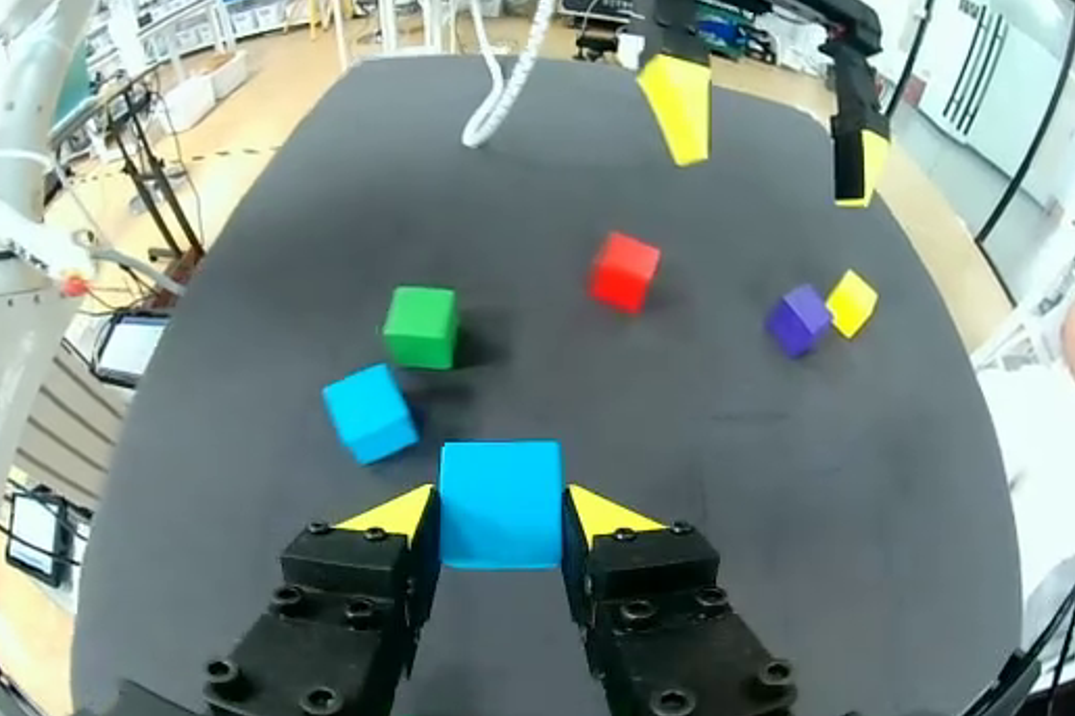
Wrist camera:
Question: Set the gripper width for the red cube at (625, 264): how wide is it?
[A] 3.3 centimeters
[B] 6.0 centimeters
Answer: A

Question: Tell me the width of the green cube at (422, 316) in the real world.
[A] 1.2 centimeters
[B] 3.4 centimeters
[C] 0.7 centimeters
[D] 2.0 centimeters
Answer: B

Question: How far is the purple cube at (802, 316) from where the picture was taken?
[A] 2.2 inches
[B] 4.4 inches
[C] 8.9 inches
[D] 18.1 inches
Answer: C

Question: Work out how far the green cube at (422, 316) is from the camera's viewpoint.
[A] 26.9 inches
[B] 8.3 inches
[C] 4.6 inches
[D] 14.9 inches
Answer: B

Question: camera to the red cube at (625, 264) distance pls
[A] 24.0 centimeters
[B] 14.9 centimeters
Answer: A

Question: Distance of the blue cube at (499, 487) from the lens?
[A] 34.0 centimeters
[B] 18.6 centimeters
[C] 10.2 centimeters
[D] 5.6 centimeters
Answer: C

